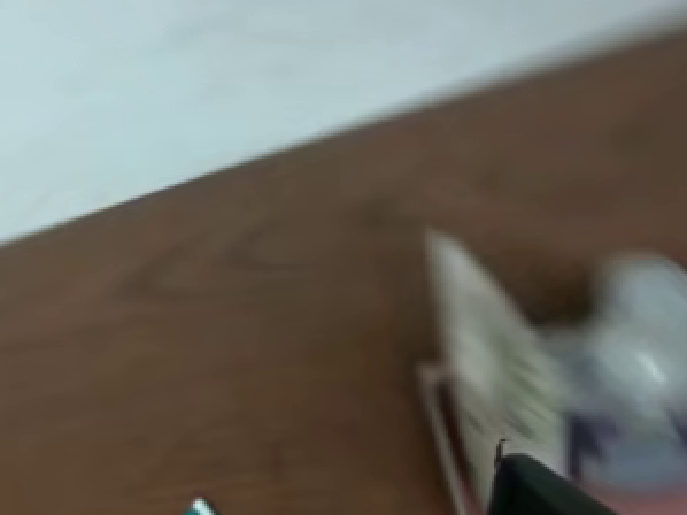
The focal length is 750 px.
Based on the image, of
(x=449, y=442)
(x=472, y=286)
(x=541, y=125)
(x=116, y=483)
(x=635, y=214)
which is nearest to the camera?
(x=472, y=286)

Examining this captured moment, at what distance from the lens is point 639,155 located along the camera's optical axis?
22.83 inches

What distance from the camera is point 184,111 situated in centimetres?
59.9

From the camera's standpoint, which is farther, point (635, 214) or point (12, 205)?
point (12, 205)

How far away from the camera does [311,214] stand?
0.61m

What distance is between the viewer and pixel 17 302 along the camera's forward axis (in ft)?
2.04

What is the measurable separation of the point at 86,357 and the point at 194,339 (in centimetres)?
9.2

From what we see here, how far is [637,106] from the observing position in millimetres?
607

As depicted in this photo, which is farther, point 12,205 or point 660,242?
point 12,205

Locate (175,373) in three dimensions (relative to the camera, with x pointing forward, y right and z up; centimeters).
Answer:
(54.7, -12.6, -8.6)

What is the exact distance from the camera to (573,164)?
58.8cm

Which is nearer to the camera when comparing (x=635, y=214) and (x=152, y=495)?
(x=152, y=495)

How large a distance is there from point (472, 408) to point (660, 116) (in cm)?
35.5

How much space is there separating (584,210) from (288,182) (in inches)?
9.10

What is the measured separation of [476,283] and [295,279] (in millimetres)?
288

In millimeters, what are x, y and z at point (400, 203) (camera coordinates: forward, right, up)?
(600, 42, 43)

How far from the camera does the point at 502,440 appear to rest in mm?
329

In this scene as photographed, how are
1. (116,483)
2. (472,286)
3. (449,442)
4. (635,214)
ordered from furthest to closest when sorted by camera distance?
(635,214)
(116,483)
(449,442)
(472,286)

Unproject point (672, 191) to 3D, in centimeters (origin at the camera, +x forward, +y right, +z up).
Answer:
(55.6, 22.2, 4.6)

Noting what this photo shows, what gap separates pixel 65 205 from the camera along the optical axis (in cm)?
65.0

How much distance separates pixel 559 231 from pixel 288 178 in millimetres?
220

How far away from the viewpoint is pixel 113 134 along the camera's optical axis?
1.966 ft

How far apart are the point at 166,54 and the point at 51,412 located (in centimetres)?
28.9
